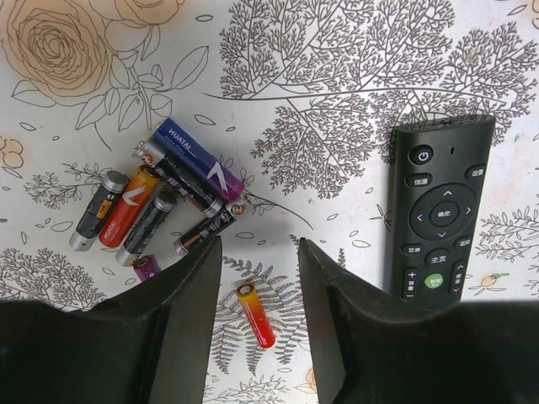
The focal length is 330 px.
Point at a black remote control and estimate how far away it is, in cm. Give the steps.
Location: (442, 153)
Endpoints: (393, 209), (477, 213)
Apparent span = √((477 - 393)² + (213 - 209)²) = 84 px
Physical span ≈ 3.7 cm
Depth = focal length · physical span / apparent span = 330 · 3.7 / 84 = 14.5 cm
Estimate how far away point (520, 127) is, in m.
0.144
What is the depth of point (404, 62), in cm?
12.9
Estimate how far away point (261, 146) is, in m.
0.142
